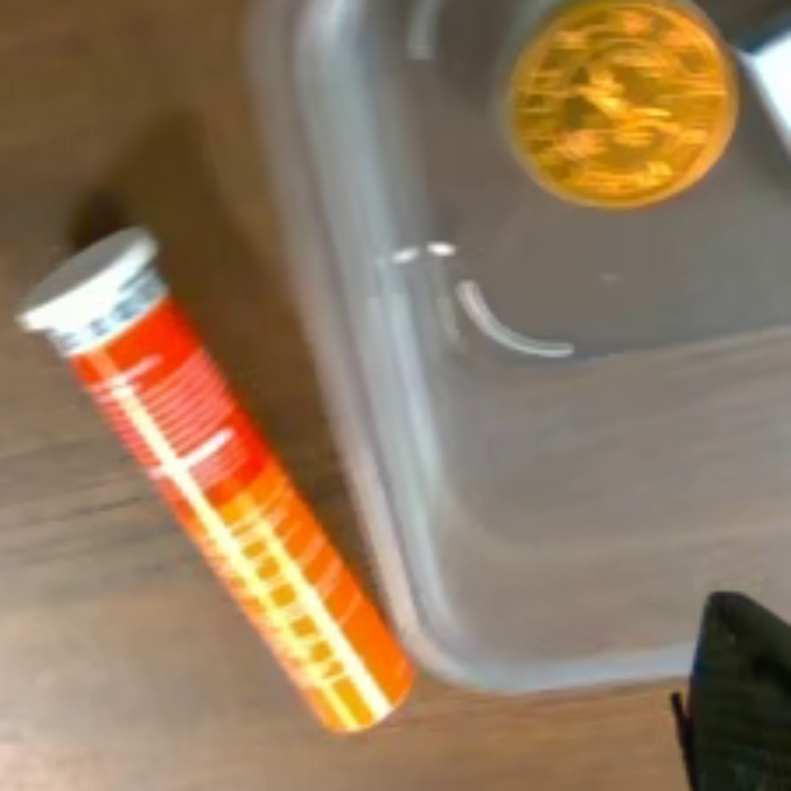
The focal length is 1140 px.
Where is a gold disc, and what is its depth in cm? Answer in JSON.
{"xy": [621, 78], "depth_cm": 20.5}
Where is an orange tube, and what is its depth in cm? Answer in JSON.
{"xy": [99, 306], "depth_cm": 25.4}
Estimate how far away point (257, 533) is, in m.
0.28
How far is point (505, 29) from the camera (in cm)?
25.7
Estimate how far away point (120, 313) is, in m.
0.26
